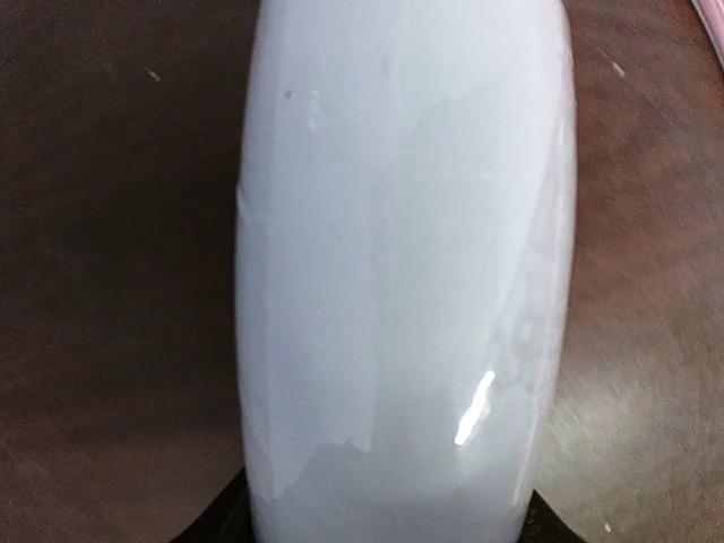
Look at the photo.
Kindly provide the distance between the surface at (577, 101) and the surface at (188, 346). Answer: 15.4 cm
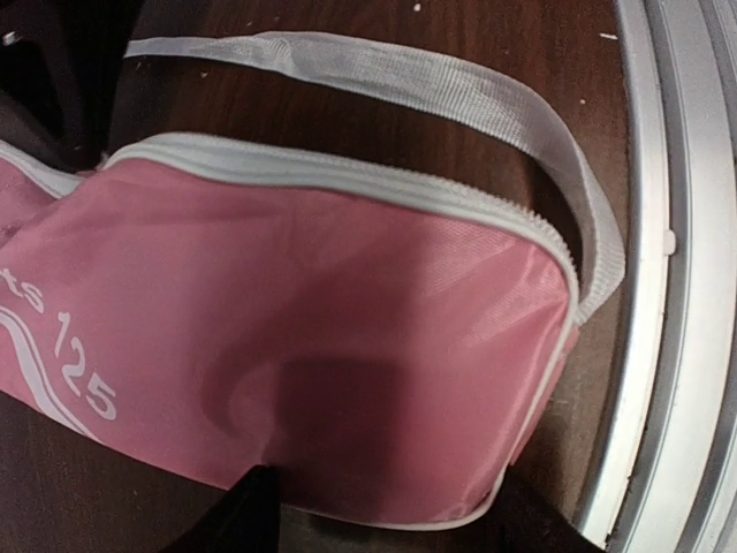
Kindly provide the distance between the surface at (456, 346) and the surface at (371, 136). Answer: 6.7 cm
